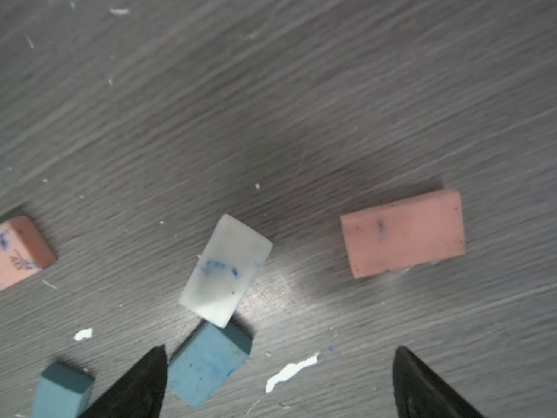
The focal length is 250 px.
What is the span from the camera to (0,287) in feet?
0.411

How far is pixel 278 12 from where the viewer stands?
0.093 m

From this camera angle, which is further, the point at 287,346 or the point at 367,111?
the point at 287,346

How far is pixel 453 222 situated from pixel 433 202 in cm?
1.2

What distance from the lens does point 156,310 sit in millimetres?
129

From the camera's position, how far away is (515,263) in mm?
102

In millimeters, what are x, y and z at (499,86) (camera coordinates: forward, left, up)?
(89, -80, 41)

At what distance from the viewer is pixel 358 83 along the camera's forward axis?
9.5cm

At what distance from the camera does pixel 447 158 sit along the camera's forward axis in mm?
97

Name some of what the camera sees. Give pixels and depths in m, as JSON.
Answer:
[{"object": "blue eraser", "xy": [208, 364], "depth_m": 0.122}, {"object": "pink eraser", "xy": [403, 234], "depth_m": 0.097}, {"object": "white eraser", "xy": [227, 269], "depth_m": 0.110}]

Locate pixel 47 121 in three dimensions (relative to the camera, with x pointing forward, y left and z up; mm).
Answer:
(113, 100, 36)

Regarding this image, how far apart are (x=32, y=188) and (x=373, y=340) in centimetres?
17.5

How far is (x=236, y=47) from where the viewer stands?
9.7 cm

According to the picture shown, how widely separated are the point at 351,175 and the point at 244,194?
0.150ft

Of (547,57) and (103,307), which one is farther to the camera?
(103,307)

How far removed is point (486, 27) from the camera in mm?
86

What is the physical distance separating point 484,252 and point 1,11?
217 mm
